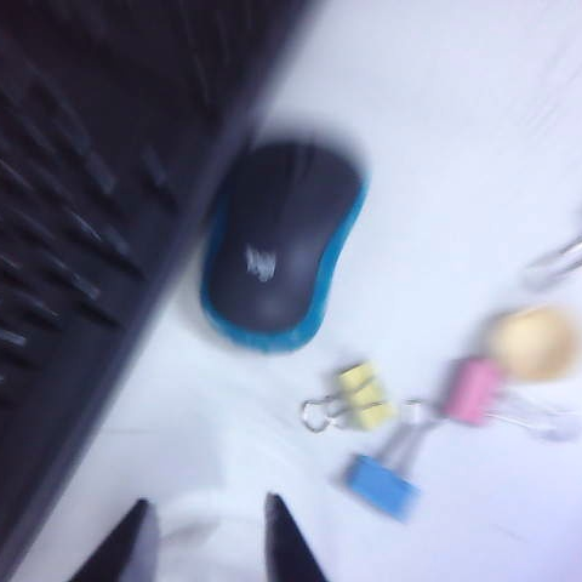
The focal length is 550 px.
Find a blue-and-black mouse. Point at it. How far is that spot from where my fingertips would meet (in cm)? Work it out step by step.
Where the fingertips would meet: pixel (212, 513), depth ≈ 9.5 cm
Blue-and-black mouse: pixel (292, 197), depth ≈ 21.8 cm
Ahead = object depth - fingertip depth = 21.8 - 9.5 = 12.3 cm
Right of the fingertips ≈ 2.0 cm
Down from the fingertips ≈ -7.6 cm
Straight-line distance = √(ahead² + right² + down²) = √(12.3² + 2.0² + (-7.6)²) = 14.6 cm
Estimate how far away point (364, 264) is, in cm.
24.5
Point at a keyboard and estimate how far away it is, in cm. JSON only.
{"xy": [84, 124], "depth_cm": 23.8}
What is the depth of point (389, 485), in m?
0.229
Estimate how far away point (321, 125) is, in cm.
25.3
